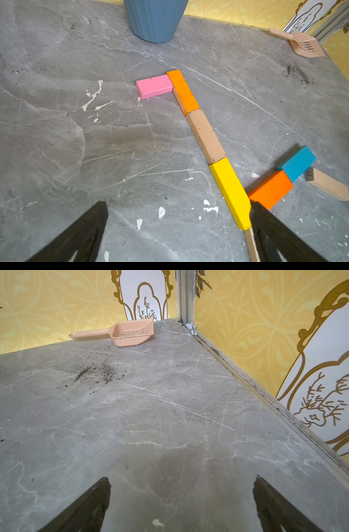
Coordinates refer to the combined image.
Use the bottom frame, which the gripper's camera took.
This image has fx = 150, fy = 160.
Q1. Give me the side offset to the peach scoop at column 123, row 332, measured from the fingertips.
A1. 14.1 centimeters to the left.

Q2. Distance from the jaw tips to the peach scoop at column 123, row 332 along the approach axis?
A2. 33.4 centimeters.

